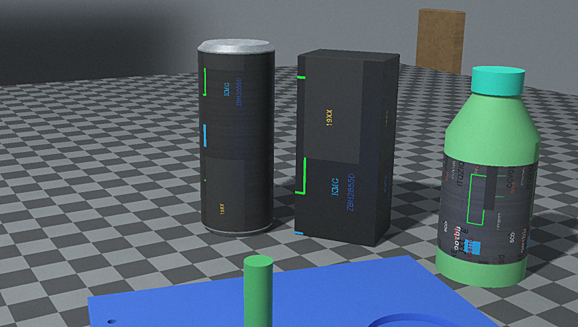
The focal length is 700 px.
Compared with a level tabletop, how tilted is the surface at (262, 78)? 90°.
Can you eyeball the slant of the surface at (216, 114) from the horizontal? 90°.
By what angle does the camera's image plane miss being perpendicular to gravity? 74°.
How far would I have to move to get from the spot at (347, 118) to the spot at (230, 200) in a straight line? 99mm.
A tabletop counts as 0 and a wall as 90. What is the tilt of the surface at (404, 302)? 0°.
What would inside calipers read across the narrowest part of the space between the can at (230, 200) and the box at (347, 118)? 19mm.
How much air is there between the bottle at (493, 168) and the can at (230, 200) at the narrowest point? 121mm.
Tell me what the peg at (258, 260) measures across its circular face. 12mm.
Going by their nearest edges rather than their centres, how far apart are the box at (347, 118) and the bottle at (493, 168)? 43mm.
